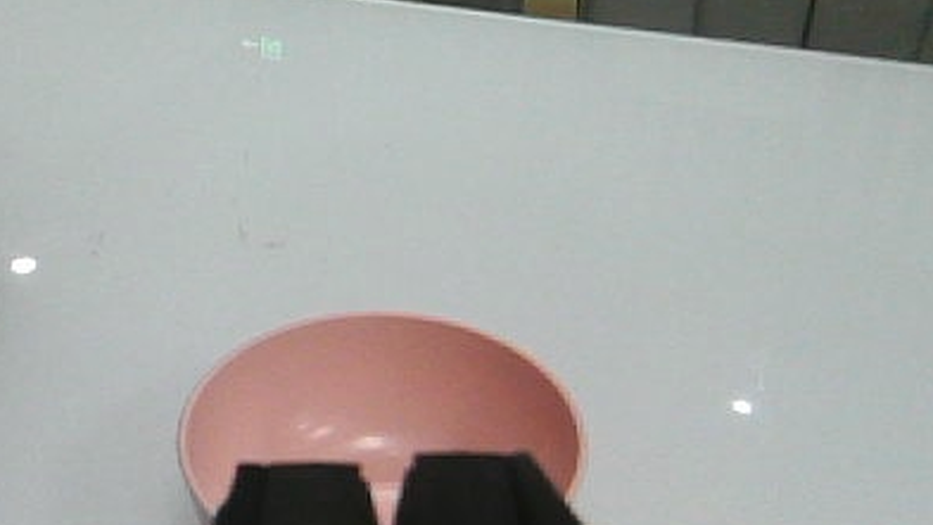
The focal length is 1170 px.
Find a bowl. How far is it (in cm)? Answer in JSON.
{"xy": [369, 390], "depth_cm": 44.1}
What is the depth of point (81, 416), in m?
0.479
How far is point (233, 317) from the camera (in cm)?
54.3
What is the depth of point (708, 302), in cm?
56.2
